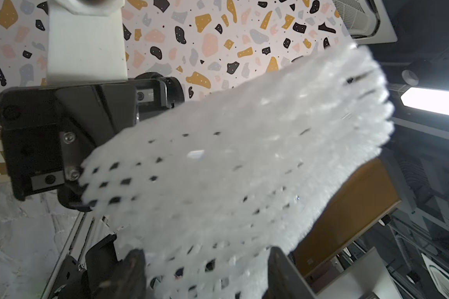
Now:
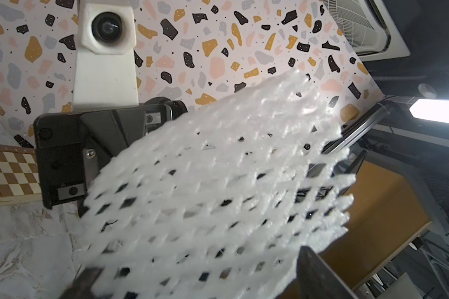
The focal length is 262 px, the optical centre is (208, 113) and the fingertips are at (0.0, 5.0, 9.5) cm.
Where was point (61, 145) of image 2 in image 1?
[32, 127]
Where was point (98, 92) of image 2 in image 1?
[77, 62]
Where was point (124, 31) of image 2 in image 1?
out of view
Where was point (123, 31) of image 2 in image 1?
out of view
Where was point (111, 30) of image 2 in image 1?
out of view
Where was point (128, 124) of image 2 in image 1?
[114, 103]
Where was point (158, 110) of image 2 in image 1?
[151, 87]
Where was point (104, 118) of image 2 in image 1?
[85, 95]
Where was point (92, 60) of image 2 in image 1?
[68, 21]
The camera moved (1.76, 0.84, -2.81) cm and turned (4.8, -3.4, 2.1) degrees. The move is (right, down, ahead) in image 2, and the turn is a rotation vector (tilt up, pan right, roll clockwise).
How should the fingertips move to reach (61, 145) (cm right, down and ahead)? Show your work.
Match in image 1: (32, 127)
Lens distortion: small
Without the rotation = (32, 127) rotated by (-4.8, 3.4, -2.1) degrees = (53, 154)
Shift in y = 154 - 145 = 9 px, too small to triangulate
Depth by eye ≈ 17.9 cm
Right of the camera = (x - centre x) * depth / focal length = (61 - 208) * 17.9 / 262 = -10.0 cm
Down from the camera = (y - centre y) * depth / focal length = (145 - 113) * 17.9 / 262 = 2.2 cm
From the fingertips = (right, down, depth) - fingertips = (-10.0, 2.2, 17.9) - (0.0, 5.0, 9.5) = (-10.0, -2.8, 8.4) cm
Would closing now pinch that exact spot? no
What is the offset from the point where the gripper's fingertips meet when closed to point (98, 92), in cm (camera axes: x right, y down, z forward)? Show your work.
Match in image 1: (77, 62)
Lens distortion: small
Without the rotation = (77, 62) rotated by (-4.8, 3.4, -2.1) degrees = (96, 90)
Shift in x = 96 - 98 = -2 px, too small to triangulate
Depth by eye ≈ 19.3 cm
Right of the camera = (x - centre x) * depth / focal length = (98 - 208) * 19.3 / 262 = -8.1 cm
Down from the camera = (y - centre y) * depth / focal length = (92 - 113) * 19.3 / 262 = -1.5 cm
From the fingertips = (right, down, depth) - fingertips = (-8.1, -1.5, 19.3) - (0.0, 5.0, 9.5) = (-8.1, -6.5, 9.8) cm
Would closing now pinch that exact spot? no
